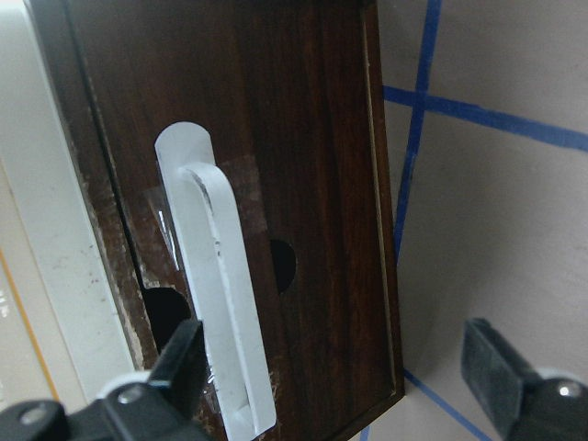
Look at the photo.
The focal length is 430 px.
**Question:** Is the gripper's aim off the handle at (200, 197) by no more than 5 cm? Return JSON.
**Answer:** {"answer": false}

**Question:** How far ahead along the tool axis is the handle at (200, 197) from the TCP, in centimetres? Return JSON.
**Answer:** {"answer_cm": 6.9}

